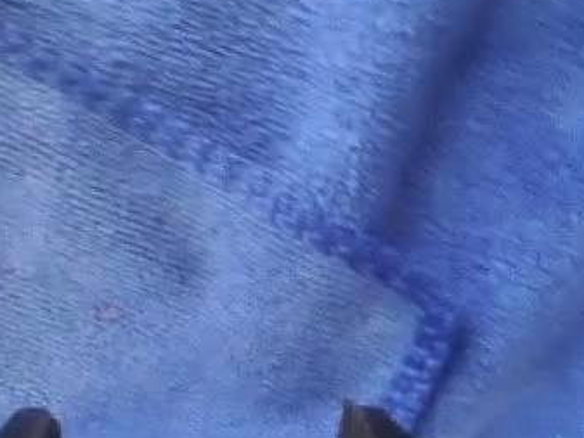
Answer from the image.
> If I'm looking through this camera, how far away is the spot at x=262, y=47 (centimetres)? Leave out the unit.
12.7
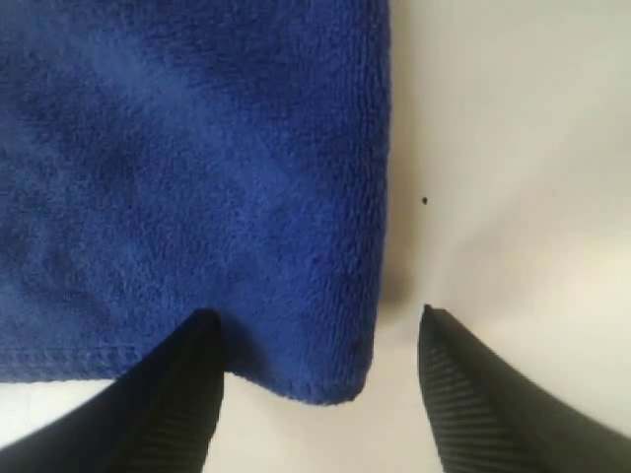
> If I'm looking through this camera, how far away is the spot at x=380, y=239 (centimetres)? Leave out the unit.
10.9
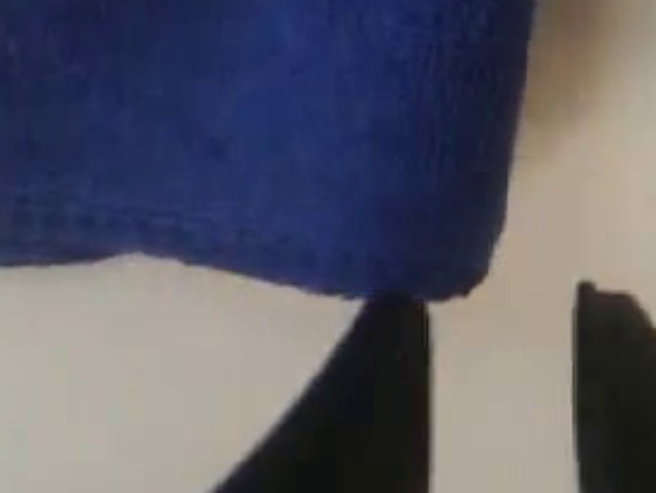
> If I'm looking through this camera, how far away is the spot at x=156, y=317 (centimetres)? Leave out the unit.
17.9
